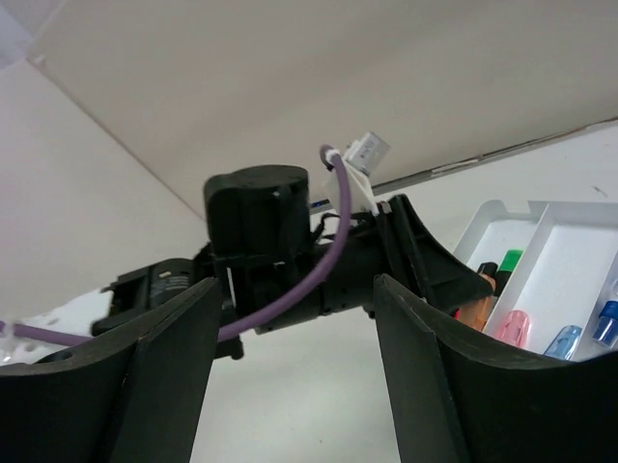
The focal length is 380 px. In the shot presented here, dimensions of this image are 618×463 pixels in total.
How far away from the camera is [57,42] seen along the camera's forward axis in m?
0.733

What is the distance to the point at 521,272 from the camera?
41.6cm

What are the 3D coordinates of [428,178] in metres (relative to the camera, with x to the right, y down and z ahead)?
(0.211, -0.100, 0.684)

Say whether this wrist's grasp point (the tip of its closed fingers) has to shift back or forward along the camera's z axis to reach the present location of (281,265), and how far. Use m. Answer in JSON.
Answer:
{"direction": "forward", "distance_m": 0.114}

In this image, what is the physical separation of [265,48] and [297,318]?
50.2 centimetres

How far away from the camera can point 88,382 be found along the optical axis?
61 millimetres

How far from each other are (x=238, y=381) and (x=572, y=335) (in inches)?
17.91

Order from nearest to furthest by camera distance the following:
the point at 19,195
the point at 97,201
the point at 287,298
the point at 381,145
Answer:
the point at 287,298
the point at 381,145
the point at 19,195
the point at 97,201

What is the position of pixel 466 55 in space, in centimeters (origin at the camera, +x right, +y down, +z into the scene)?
(22.1, -25.4, 53.6)

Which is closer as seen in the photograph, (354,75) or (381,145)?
(381,145)

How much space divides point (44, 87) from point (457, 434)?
3.239 feet

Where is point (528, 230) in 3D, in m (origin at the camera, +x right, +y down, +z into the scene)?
(0.270, -0.005, 0.469)

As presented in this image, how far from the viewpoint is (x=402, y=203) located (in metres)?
0.303

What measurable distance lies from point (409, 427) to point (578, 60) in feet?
1.939

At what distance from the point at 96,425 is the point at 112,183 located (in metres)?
0.906

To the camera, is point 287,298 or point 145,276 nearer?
point 287,298

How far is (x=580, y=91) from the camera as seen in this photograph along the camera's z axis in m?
0.525

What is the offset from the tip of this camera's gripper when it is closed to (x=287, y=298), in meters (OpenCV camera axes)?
(-0.010, 0.022, 0.096)

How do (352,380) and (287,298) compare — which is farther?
(352,380)

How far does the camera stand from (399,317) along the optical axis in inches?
4.22

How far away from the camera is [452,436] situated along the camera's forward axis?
0.221ft

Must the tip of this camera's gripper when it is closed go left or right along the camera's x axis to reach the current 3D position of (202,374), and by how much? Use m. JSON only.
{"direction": "left", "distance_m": 0.029}

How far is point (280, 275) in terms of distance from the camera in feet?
0.869

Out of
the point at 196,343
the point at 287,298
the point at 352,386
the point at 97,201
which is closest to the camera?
the point at 196,343

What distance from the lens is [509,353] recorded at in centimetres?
7.2

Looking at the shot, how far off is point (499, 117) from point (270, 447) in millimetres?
578

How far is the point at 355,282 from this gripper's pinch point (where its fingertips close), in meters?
0.143
